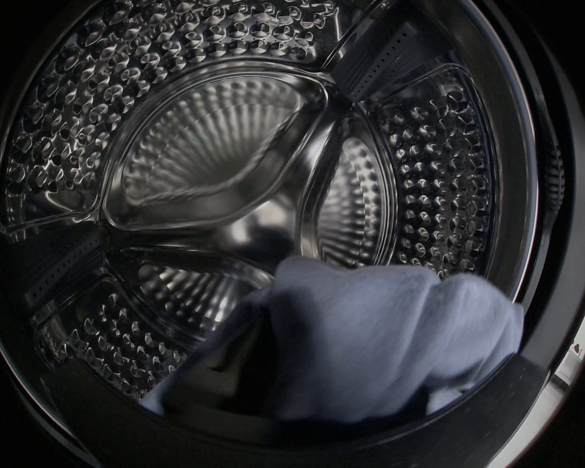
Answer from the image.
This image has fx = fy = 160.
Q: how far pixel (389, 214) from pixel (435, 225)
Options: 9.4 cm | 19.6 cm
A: 9.4 cm
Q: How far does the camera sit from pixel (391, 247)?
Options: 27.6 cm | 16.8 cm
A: 27.6 cm
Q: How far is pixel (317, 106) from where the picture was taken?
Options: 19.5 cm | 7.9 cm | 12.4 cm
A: 19.5 cm
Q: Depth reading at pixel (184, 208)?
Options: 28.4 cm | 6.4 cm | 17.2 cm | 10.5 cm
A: 17.2 cm
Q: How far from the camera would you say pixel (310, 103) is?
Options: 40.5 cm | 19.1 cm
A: 19.1 cm
